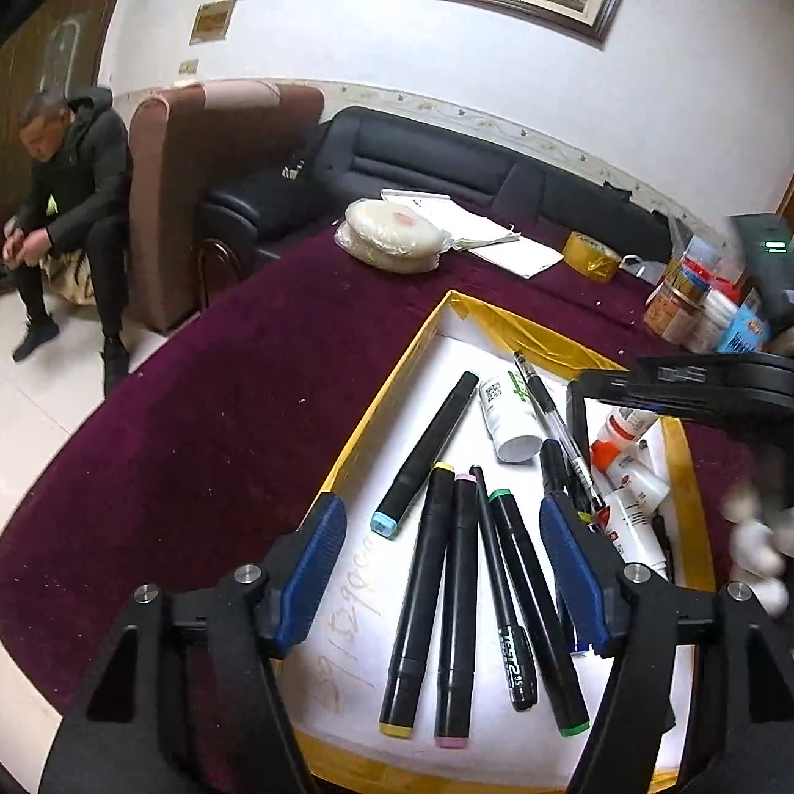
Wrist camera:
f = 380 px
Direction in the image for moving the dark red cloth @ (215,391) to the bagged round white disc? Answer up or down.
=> Up.
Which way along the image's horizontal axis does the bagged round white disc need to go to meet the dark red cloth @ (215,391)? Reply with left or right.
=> Left.
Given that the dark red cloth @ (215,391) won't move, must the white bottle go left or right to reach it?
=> Left.
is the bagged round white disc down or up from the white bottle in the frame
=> Up.
